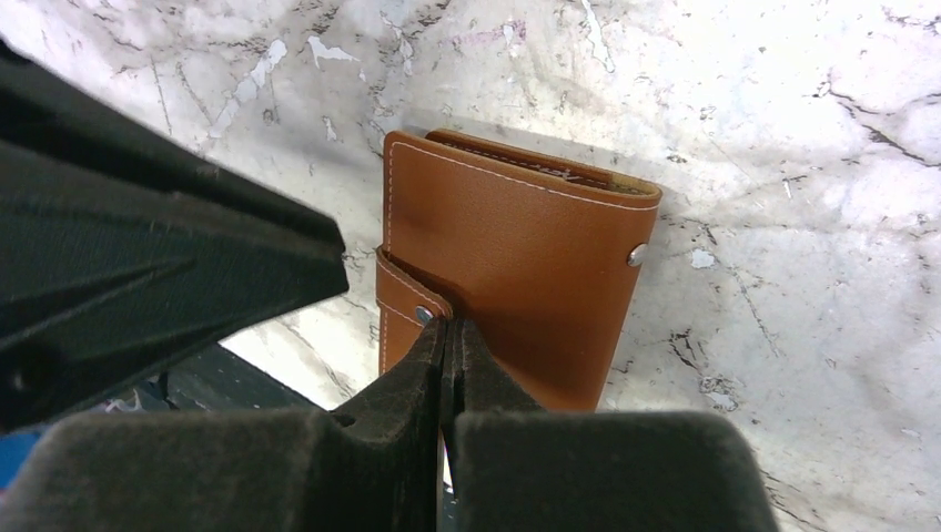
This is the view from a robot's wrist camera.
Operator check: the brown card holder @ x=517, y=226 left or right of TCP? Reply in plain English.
The side of the gripper that the brown card holder @ x=517, y=226 is on is the right.
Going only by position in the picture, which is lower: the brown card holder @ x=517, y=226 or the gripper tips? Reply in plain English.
In the picture, the gripper tips appear lower than the brown card holder @ x=517, y=226.
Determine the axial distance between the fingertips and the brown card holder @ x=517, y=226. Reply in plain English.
The approach depth from the fingertips to the brown card holder @ x=517, y=226 is about 9 millimeters.
